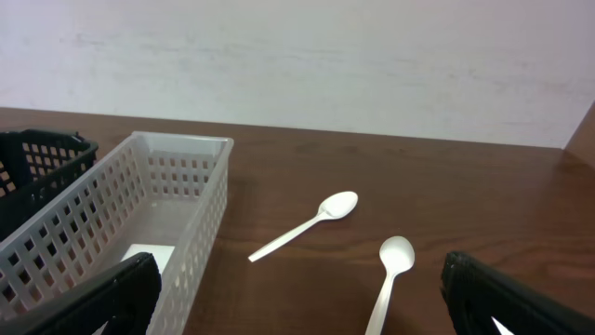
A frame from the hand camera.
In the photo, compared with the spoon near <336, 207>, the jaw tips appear lower.
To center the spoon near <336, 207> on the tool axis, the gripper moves 5 cm to the right and 14 cm down.
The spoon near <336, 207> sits 30 cm from the gripper's fingertips.
